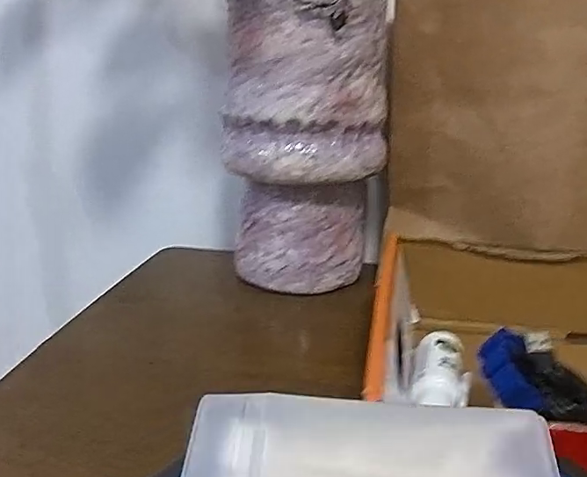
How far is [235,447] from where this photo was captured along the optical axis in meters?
0.11

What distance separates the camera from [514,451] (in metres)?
0.11

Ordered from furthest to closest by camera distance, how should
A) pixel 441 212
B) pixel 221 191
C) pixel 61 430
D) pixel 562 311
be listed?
pixel 221 191 > pixel 441 212 > pixel 562 311 > pixel 61 430

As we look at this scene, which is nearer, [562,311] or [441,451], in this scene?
[441,451]

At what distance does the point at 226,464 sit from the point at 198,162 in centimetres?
54.9

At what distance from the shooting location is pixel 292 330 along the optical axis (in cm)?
46.3

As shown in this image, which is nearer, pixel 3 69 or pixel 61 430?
pixel 61 430

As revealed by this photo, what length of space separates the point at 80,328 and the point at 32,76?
1.109 feet

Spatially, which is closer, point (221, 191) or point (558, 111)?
point (558, 111)

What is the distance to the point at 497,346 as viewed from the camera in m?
0.31

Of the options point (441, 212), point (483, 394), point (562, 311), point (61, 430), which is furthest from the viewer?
point (441, 212)

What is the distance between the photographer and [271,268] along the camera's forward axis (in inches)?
20.64

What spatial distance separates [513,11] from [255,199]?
0.25 metres

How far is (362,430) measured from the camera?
0.381 ft

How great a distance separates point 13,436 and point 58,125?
42.1cm

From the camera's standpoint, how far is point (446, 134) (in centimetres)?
51.1

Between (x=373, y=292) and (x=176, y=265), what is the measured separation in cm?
18.2

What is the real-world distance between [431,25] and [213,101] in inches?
8.72

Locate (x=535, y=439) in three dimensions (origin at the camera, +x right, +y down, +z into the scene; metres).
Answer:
(0.045, 0.037, 0.113)

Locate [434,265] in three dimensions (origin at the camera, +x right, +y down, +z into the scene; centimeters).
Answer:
(9.8, 1.8, 44.9)

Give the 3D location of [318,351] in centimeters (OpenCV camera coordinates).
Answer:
(1.6, 7.5, 43.4)

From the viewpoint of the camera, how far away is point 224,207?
0.65 metres

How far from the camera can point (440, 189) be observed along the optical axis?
52.2 centimetres
